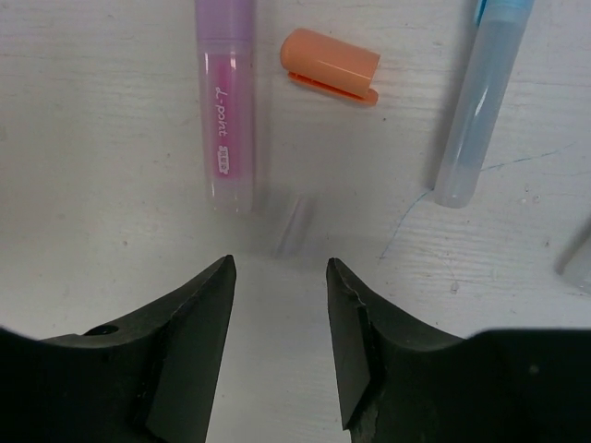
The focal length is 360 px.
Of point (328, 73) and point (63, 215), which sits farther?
point (63, 215)

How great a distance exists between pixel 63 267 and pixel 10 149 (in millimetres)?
72

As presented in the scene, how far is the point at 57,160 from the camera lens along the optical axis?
19.6cm

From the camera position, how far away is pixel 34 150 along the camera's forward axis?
197mm

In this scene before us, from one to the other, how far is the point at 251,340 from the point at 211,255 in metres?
0.055

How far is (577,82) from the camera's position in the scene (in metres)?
0.151

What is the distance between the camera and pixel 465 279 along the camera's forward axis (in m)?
0.181

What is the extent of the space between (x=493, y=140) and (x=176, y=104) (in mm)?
150

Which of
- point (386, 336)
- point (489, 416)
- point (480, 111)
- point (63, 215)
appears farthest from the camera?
point (63, 215)

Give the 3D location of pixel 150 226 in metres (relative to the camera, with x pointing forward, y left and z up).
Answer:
(0.199, 0.080, 0.000)

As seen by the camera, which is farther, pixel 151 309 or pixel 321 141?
pixel 321 141

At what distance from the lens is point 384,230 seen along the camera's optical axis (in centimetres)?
18.0

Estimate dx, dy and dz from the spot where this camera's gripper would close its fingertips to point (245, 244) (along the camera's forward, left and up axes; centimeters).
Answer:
(4.4, 2.1, 0.7)

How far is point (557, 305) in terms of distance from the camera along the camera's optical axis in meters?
0.178

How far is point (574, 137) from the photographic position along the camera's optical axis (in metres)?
0.156

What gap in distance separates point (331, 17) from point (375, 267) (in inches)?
4.68

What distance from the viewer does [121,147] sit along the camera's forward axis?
189 mm

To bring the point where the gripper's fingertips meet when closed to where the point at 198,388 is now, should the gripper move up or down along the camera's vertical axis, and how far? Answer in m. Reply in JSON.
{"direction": "down", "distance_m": 0.025}

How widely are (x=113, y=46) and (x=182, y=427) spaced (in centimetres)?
17.5

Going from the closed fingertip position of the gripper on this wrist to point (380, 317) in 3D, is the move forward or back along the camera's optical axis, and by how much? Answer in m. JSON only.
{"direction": "back", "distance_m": 0.062}

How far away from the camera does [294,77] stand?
0.516 ft

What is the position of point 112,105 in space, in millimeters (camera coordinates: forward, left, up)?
(183, 94, 62)

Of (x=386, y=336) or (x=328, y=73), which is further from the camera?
(x=328, y=73)

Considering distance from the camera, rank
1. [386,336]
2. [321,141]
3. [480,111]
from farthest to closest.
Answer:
1. [321,141]
2. [480,111]
3. [386,336]

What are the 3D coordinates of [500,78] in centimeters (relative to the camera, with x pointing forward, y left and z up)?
(14.2, -8.1, 5.9)

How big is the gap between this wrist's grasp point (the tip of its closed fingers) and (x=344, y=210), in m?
0.050

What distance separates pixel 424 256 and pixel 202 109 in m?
0.129
